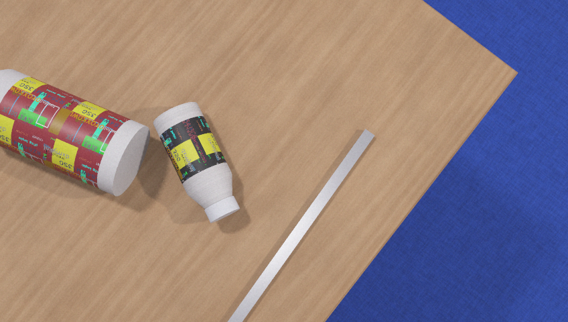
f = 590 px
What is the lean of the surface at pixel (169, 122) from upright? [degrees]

71

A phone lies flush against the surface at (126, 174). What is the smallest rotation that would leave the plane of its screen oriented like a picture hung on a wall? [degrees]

0

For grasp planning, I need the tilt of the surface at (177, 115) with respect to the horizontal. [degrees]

6

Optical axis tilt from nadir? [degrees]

7

